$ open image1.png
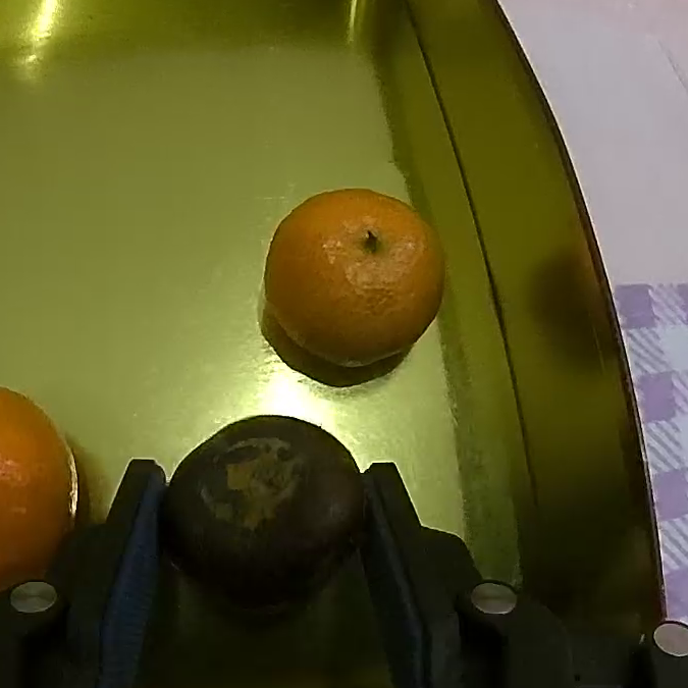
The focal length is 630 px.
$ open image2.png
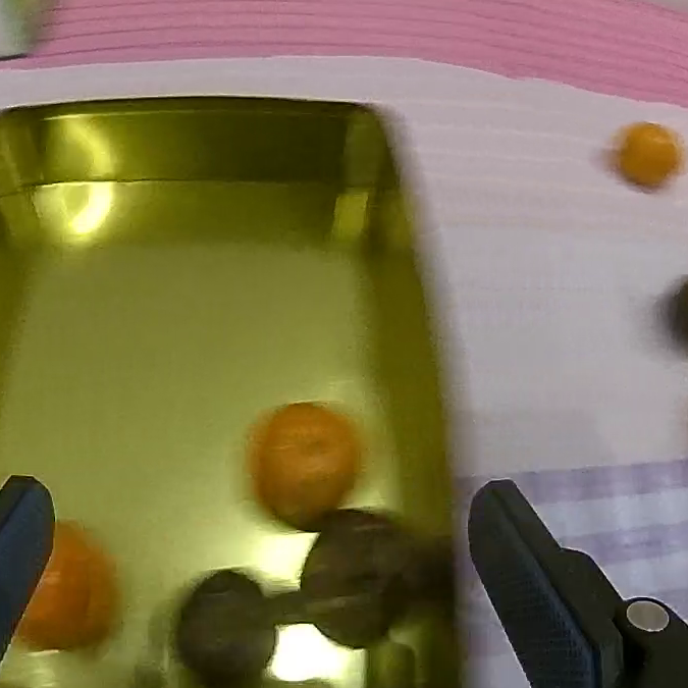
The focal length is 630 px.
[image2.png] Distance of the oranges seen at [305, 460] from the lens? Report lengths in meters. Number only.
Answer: 0.187
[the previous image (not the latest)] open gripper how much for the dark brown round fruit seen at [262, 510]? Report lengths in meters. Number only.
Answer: 0.033
